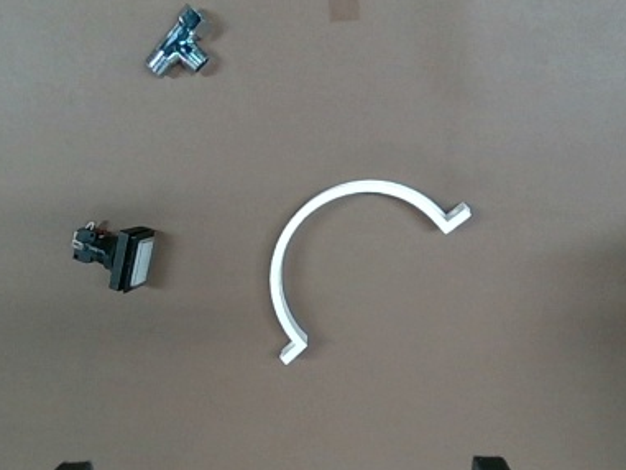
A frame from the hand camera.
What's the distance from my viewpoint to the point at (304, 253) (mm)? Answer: 535 mm or so.
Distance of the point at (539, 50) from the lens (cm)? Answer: About 49.5 cm from the camera.
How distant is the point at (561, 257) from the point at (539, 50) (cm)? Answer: About 16.9 cm.
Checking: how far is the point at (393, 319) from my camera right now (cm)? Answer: Its depth is about 54.2 cm.
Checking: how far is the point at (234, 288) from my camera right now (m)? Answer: Roughly 0.544 m.
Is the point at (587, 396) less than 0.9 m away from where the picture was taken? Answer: Yes.
